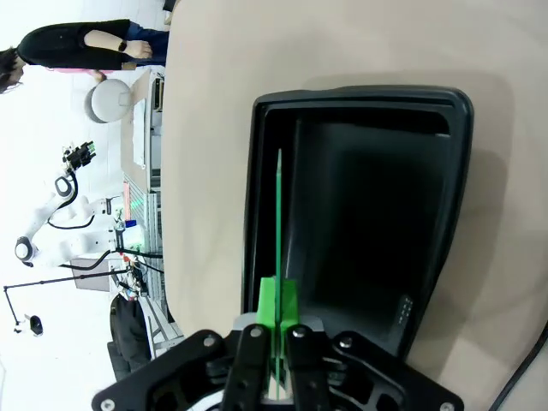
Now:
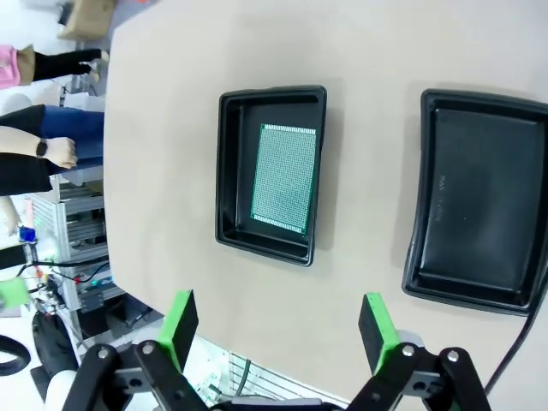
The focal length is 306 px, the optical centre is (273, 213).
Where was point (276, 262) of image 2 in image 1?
hidden
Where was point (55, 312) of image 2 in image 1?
[137, 298]
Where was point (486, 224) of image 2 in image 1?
out of view
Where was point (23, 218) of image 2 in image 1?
[120, 200]
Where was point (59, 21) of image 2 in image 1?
[163, 8]
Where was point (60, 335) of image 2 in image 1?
[135, 322]
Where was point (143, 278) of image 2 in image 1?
[189, 319]
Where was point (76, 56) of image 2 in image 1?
hidden
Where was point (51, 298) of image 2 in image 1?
[135, 284]
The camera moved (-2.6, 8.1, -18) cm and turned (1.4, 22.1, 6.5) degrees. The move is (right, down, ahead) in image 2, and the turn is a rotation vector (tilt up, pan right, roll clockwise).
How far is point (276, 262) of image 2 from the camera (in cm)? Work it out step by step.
In image 1: hidden, so can't triangulate
Estimated depth: about 38.2 cm
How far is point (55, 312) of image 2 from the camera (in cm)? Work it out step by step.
In image 1: (137, 298)
Lens distortion: too large to triangulate
Estimated depth: about 140.0 cm
